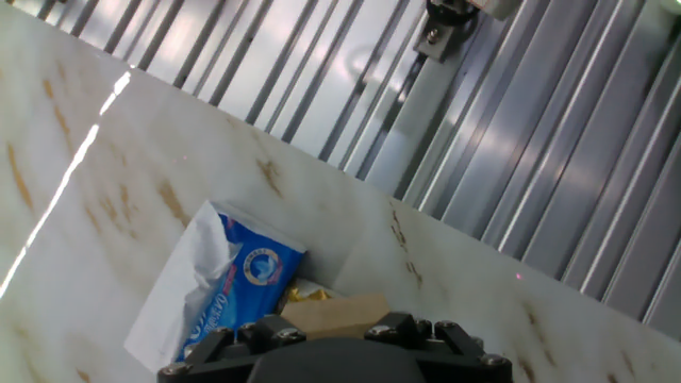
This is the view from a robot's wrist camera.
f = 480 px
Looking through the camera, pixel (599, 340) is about 41.9 cm away.
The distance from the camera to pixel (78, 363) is 44.3 cm.
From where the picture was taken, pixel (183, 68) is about 46.7 cm away.
